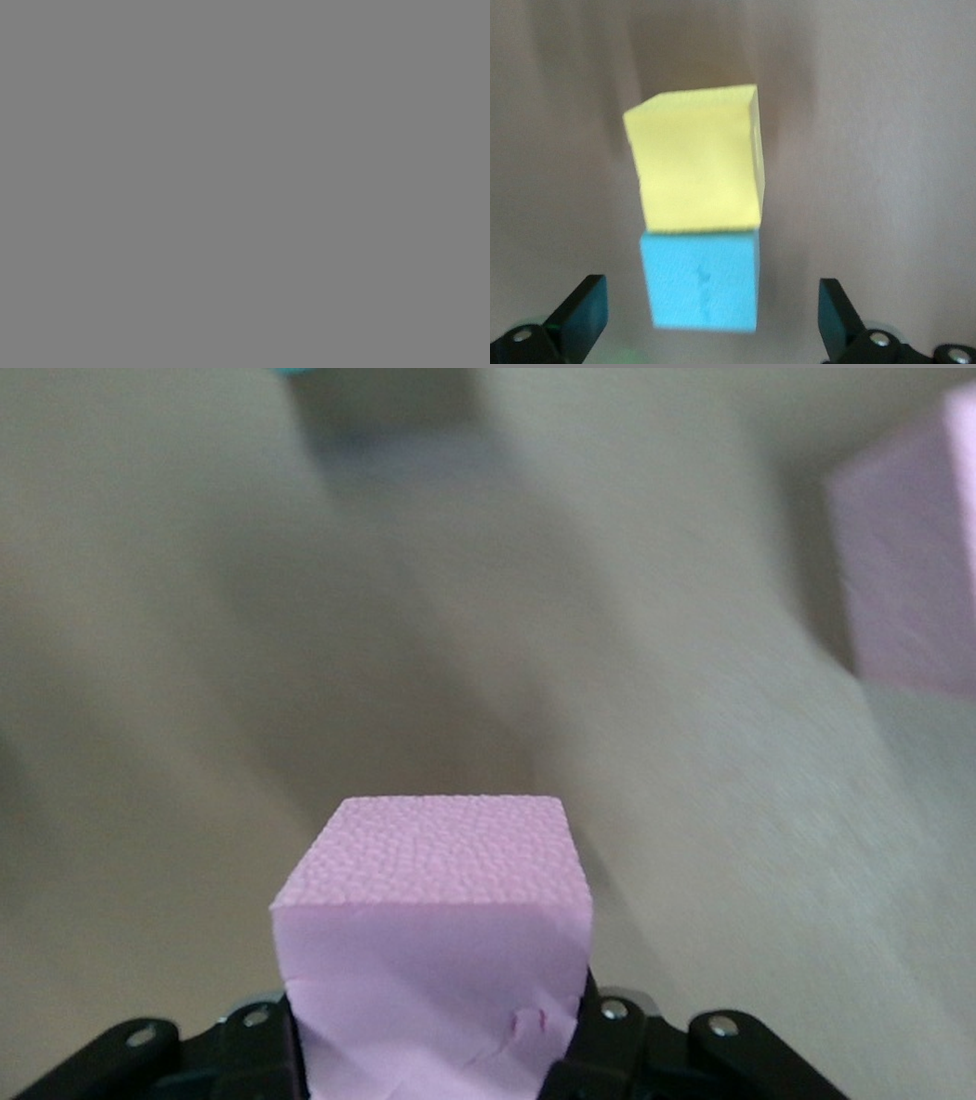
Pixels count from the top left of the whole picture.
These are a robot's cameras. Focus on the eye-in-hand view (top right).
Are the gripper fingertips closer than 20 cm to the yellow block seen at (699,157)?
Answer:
yes
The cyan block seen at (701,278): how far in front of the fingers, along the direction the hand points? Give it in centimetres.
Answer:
about 2.1 cm
